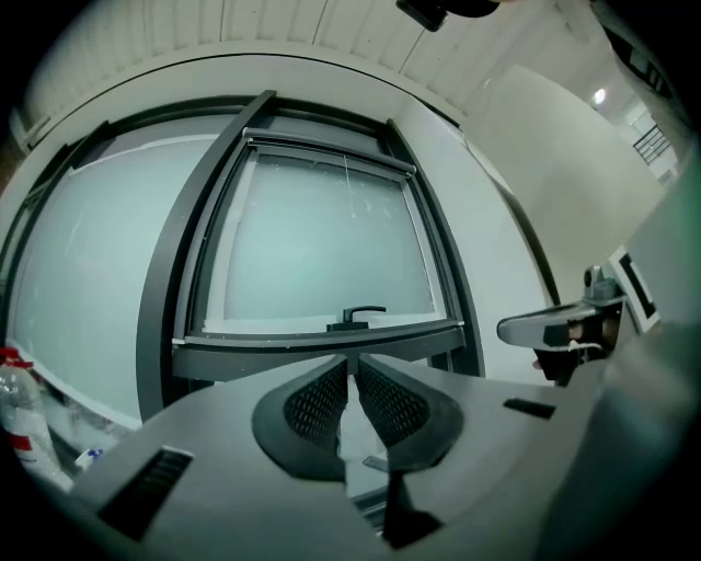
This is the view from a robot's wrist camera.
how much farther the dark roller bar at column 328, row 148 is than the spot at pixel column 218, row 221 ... 207 millimetres
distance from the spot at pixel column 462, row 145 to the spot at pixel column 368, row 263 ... 676 millimetres
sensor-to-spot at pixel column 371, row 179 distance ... 749 millimetres
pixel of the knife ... Not visible
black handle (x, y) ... column 348, row 316
